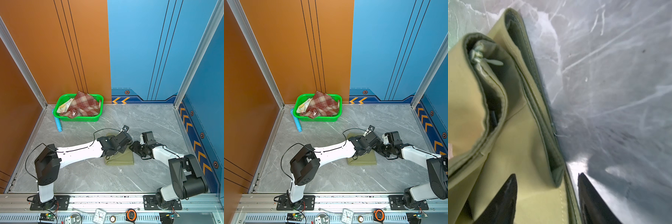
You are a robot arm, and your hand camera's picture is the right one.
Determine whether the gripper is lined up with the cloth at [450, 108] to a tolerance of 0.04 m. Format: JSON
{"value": false}
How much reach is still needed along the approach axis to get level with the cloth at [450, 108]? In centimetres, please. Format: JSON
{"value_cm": 4.0}
